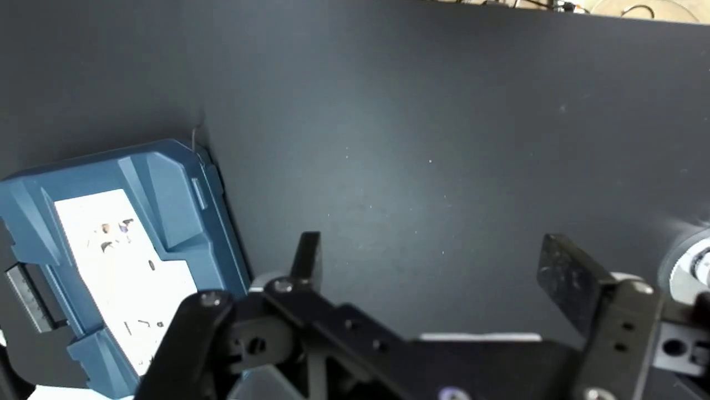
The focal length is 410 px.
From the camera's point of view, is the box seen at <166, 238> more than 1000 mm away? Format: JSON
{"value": false}

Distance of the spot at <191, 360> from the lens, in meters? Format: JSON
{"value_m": 0.086}

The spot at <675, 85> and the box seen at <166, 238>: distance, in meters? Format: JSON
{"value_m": 0.716}

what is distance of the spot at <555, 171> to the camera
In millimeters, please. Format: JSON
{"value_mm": 596}

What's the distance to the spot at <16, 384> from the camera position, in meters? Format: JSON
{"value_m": 0.717}

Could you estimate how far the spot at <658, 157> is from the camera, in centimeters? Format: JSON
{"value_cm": 58.8}

